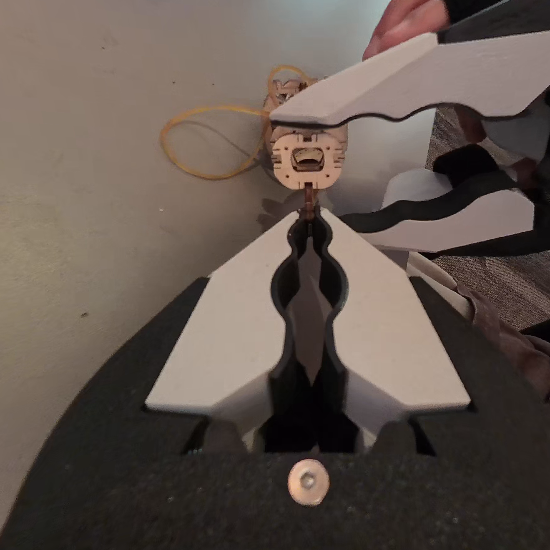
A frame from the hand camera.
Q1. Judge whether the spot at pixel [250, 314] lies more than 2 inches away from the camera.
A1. yep

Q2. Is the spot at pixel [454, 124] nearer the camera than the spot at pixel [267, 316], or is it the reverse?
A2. the spot at pixel [267, 316]

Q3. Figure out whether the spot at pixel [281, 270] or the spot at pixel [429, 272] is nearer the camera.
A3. the spot at pixel [281, 270]

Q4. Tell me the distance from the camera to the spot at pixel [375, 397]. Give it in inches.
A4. ~2.6 inches

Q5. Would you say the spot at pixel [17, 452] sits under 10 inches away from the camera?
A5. yep

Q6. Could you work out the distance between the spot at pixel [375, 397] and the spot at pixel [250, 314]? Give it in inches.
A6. ~1.4 inches

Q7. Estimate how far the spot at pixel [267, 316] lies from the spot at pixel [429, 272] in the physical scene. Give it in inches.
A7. ~11.6 inches

